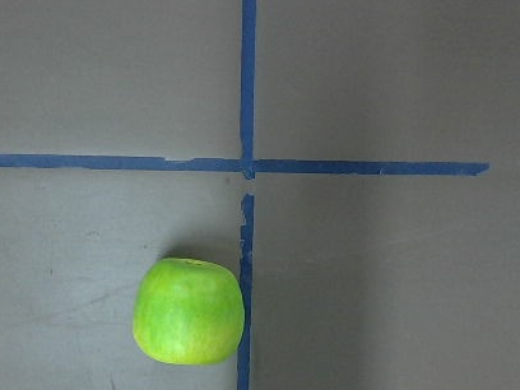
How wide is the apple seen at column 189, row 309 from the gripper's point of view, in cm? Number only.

7.9

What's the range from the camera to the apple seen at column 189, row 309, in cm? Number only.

41.3

